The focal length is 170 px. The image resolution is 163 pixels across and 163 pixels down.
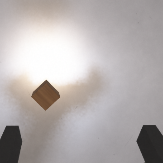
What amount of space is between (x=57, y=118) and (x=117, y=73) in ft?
0.407

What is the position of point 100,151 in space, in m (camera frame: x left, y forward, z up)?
(-0.032, 0.300, -0.124)

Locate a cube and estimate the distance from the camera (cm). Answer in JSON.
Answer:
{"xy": [45, 95], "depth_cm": 23.3}

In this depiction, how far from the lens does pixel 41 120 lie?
10.58 inches

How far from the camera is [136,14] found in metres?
0.269

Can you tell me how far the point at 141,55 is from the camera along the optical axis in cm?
28.3

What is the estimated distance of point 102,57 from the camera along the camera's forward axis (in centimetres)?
27.0

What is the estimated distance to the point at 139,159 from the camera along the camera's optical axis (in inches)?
12.53

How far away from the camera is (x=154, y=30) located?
0.279m

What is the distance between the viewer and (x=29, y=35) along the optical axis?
0.794 ft

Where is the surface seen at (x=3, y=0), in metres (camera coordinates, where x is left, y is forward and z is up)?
(0.112, 0.226, 0.115)

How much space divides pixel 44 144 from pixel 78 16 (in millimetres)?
214

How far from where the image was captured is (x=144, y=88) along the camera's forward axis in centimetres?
29.4
